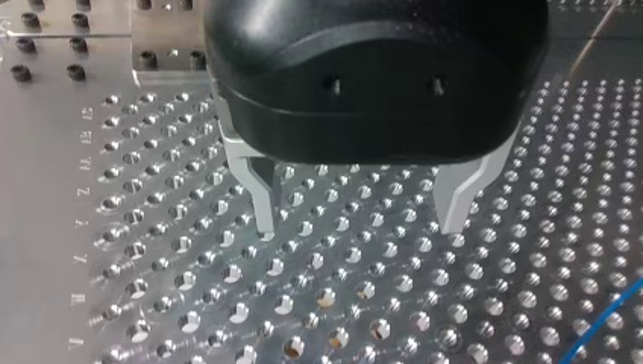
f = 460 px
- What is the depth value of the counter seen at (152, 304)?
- Roughly 19.7 cm.
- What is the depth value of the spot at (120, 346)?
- Roughly 18.4 cm.
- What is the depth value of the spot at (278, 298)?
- Roughly 20.9 cm.
